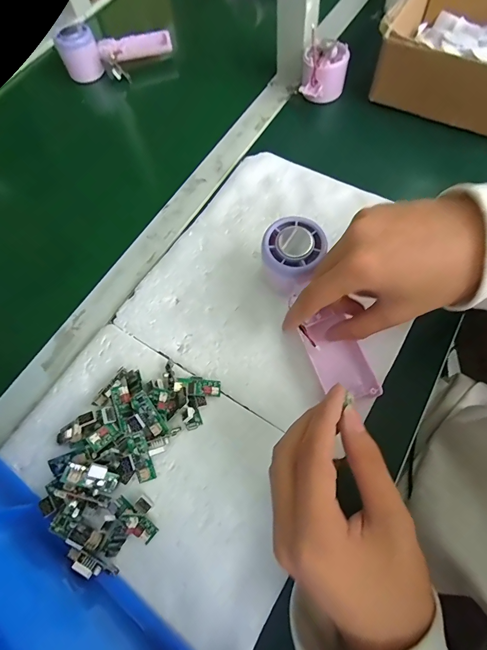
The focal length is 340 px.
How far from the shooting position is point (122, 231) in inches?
34.14

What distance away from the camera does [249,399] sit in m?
0.295

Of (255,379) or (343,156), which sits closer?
(255,379)

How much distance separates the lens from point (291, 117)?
0.473 m

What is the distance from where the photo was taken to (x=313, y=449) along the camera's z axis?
18.6 cm

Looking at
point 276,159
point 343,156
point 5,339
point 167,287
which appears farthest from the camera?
point 5,339

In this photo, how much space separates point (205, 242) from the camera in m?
0.363

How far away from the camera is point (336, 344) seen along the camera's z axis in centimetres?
28.1

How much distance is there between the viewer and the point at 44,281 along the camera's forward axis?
2.568 feet

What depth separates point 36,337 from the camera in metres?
0.741

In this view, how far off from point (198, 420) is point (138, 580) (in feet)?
0.384

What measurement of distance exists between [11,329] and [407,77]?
0.811 metres

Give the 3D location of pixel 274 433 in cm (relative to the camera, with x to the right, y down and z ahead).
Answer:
(2.6, 9.1, 28.2)

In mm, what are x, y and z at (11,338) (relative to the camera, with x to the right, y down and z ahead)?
(-487, 28, 706)

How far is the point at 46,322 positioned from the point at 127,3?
65.7 cm

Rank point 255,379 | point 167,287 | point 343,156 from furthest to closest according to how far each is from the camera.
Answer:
point 343,156 > point 167,287 > point 255,379

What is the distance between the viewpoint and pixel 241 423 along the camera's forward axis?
0.287 metres

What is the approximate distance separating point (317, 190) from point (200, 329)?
0.682 ft

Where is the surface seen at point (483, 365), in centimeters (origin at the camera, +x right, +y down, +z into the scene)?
(39.6, 6.8, 55.7)

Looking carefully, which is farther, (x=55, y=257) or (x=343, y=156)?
(x=55, y=257)

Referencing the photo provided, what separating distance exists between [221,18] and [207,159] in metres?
0.802

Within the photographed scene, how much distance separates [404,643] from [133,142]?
3.065 ft

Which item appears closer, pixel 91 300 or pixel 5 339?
pixel 91 300
